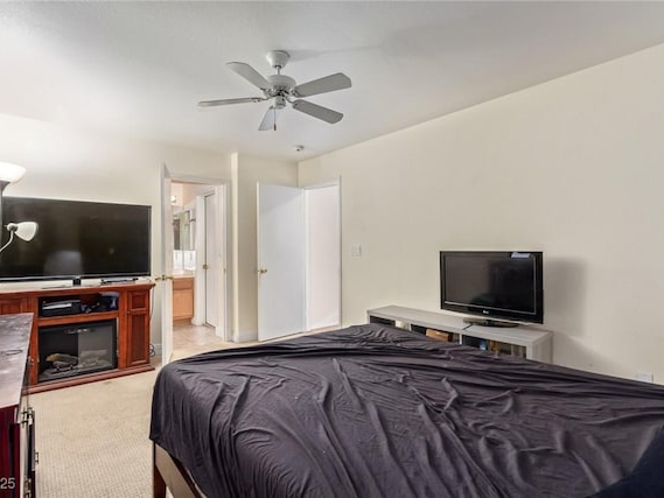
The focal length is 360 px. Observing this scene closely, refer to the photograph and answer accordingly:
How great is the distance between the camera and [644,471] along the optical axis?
727 mm

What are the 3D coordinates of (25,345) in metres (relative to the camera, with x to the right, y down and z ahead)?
(-1.18, 0.37, 1.36)

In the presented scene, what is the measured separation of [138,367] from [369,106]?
337 cm

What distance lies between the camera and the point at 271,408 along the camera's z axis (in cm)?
126

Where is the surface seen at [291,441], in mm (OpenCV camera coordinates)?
(-120, 562, 1054)

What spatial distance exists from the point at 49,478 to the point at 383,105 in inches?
134

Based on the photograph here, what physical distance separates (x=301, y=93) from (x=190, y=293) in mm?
4710

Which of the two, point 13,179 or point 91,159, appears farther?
point 91,159

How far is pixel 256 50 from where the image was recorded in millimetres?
2202

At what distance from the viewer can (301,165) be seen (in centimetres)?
522

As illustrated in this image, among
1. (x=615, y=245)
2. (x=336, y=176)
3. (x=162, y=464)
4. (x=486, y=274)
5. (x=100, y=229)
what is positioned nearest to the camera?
(x=162, y=464)

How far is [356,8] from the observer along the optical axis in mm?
1848

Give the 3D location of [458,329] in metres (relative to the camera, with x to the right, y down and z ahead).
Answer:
(1.00, 0.64, 2.90)

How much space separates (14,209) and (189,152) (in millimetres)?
1831

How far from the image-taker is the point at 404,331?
7.90 feet

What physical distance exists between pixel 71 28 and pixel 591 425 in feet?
9.70

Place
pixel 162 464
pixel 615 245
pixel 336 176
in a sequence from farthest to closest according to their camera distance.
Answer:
pixel 336 176 → pixel 615 245 → pixel 162 464

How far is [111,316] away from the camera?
349 centimetres

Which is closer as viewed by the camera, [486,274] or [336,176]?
[486,274]

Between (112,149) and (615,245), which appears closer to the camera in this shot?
(615,245)

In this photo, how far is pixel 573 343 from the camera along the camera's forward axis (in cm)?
266

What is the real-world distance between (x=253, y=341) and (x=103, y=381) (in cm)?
183

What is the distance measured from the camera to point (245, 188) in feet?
15.7
